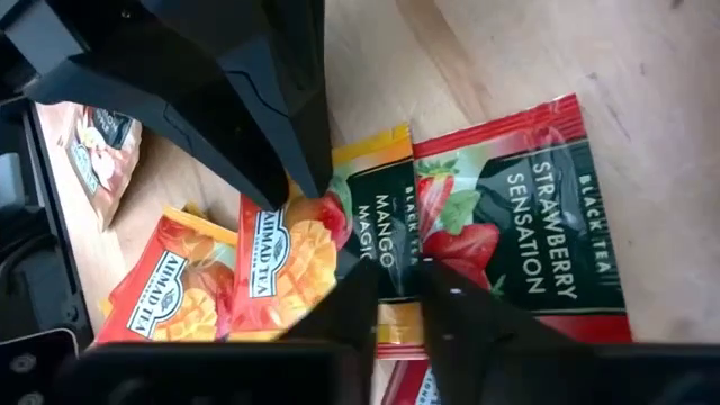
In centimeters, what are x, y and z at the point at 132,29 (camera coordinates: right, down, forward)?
(-6.5, -4.9, 10.2)

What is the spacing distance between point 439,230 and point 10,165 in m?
0.288

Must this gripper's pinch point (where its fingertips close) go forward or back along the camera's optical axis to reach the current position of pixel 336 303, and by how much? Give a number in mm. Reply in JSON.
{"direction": "back", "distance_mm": 36}

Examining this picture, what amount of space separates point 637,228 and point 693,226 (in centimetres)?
1.0

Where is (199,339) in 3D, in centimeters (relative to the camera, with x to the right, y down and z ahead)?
(-6.0, 5.0, 13.4)

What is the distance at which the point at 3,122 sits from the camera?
24.6 centimetres

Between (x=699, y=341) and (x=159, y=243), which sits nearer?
(x=699, y=341)

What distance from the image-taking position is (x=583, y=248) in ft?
0.295

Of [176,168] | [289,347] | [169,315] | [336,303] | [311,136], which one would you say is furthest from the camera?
[176,168]

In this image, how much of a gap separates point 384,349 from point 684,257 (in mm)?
78

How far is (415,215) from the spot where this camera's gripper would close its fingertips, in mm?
16

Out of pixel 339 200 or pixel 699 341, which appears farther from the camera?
pixel 339 200

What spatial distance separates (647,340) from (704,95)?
0.190 feet

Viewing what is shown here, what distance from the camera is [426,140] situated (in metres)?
0.112

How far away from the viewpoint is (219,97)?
0.387 ft

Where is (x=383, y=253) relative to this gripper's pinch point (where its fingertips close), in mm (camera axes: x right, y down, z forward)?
(-5, -3, 3)

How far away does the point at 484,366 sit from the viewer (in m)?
0.060

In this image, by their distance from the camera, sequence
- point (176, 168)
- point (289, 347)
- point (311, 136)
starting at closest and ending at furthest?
point (289, 347) < point (311, 136) < point (176, 168)

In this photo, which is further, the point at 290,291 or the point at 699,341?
the point at 290,291

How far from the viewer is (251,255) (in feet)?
0.441

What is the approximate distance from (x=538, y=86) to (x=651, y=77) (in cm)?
2.5

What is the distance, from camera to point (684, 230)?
8.4 centimetres

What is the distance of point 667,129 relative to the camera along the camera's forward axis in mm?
85

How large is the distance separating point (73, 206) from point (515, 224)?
23.1 cm

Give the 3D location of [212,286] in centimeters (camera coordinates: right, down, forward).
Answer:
(-5.6, 3.0, 13.4)

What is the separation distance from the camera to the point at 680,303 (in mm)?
84

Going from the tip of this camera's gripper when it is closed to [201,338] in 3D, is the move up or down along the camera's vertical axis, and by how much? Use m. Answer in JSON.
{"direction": "down", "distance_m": 0.031}
